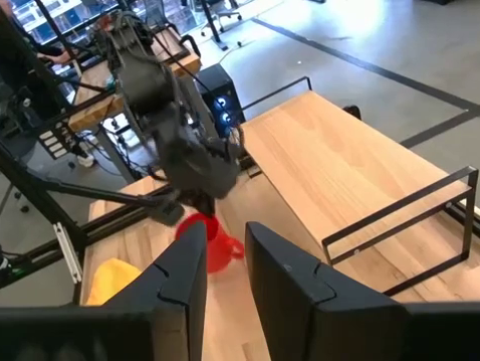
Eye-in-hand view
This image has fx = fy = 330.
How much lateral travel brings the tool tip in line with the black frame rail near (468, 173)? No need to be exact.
12in to the right
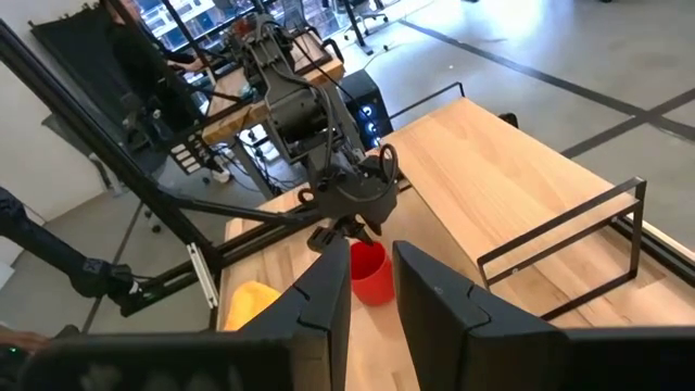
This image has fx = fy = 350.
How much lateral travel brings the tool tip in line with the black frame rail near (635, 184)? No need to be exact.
12in to the right
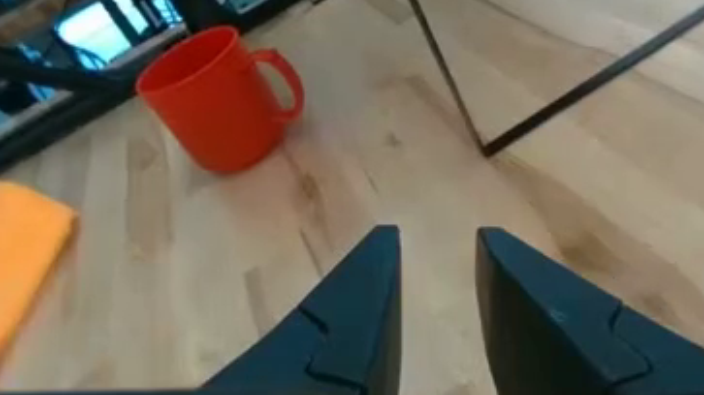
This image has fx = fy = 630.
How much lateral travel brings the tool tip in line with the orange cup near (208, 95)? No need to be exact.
6in to the left
